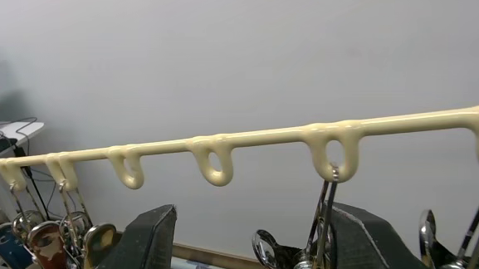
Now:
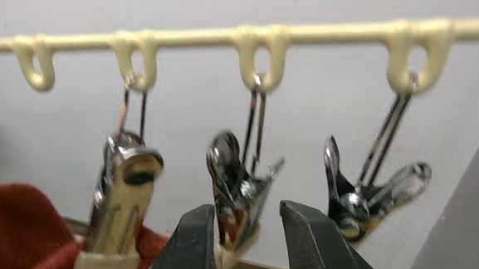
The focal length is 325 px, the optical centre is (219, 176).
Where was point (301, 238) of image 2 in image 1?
on the gripper
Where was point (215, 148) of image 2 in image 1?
moved
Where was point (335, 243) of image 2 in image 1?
on the gripper
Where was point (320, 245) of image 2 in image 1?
on the gripper
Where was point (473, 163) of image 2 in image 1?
out of view
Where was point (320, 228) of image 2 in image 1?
on the gripper
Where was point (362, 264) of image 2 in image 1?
on the gripper
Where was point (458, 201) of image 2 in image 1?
out of view
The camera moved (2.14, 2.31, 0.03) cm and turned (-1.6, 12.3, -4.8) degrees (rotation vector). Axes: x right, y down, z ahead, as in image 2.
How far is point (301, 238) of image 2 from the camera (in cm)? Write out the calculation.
Match in image 1: it moves with the camera, so can't triangulate
Estimated depth: about 8.5 cm
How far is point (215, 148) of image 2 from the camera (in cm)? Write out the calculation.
Match in image 1: it moved, so can't triangulate
Estimated depth: about 13.9 cm
